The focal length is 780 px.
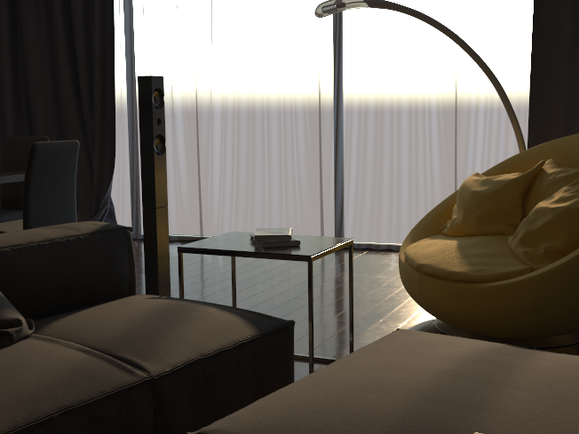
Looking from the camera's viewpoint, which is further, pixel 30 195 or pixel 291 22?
pixel 291 22

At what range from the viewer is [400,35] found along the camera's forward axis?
5.96 meters

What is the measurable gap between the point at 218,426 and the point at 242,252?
134 centimetres

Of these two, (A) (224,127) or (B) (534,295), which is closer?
(B) (534,295)

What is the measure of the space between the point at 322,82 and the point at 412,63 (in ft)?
2.41

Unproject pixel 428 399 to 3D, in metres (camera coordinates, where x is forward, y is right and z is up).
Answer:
(1.80, 0.32, -0.42)

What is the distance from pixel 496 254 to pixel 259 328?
1.52 metres

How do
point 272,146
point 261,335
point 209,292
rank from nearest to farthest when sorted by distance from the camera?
point 261,335, point 209,292, point 272,146

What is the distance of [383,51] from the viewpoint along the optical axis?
6.05m

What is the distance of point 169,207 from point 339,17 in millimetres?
2204

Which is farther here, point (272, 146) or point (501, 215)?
point (272, 146)

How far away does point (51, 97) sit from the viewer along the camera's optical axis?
22.9 ft

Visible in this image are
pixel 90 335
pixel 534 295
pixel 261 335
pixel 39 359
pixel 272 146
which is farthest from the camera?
pixel 272 146

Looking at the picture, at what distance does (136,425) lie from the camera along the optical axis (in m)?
2.09

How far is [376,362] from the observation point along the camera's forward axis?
2.13 m

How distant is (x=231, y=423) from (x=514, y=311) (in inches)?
73.6

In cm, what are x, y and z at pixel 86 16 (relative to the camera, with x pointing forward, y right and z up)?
(673, -173, 172)

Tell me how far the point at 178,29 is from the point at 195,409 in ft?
16.0

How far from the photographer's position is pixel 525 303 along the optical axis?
3.28m

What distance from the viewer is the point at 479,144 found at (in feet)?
19.3

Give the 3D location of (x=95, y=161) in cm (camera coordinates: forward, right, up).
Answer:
(685, -168, 48)

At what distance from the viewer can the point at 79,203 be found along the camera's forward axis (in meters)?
7.02

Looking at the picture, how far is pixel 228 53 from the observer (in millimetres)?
6501
